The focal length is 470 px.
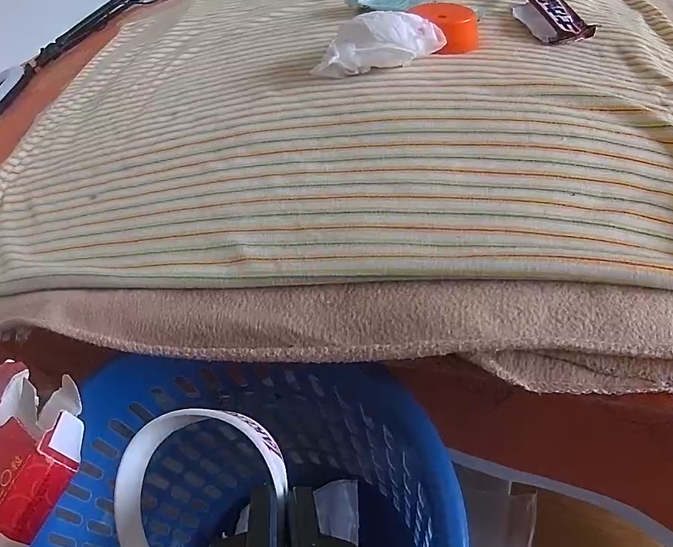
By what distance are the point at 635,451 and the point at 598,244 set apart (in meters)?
0.124

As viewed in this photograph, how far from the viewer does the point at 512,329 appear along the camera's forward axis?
14.8cm

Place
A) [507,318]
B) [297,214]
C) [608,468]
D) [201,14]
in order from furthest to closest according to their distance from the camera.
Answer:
[201,14]
[608,468]
[297,214]
[507,318]

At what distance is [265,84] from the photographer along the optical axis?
0.918 feet

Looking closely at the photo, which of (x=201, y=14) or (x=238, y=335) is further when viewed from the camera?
(x=201, y=14)

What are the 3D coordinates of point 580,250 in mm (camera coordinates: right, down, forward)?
(90, -12, 158)

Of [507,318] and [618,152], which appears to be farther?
[618,152]

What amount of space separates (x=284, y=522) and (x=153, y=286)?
0.404 ft

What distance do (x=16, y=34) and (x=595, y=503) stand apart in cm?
126.1

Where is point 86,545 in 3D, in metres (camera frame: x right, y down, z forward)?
(-0.160, 0.171, 0.234)

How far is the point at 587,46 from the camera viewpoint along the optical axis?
0.859 feet

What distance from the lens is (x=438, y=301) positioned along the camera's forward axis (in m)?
0.157

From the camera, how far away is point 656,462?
0.196m

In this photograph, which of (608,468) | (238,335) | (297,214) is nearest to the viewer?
(238,335)

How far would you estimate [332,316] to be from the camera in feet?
0.544

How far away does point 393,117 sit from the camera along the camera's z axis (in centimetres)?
22.5

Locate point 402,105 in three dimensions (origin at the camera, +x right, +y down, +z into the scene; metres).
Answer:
(0.035, -0.087, 0.230)

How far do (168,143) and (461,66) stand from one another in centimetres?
17.7

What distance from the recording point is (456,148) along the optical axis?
206 mm

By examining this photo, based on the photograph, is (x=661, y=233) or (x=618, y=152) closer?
(x=661, y=233)

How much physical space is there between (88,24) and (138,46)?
0.358 m

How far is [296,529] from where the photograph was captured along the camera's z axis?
0.302ft

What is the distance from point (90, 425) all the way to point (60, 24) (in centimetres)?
112.6
